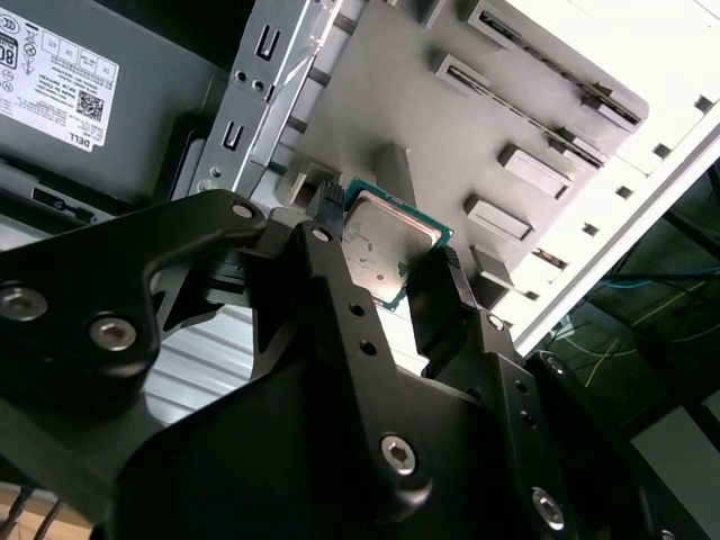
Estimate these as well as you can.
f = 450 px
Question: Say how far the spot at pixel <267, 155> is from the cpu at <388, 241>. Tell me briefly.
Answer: Looks like 23.4 centimetres.

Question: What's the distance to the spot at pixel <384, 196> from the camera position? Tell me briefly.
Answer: 13.9 centimetres or so.

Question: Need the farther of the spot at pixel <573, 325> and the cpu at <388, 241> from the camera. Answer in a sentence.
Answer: That would be the spot at pixel <573, 325>.

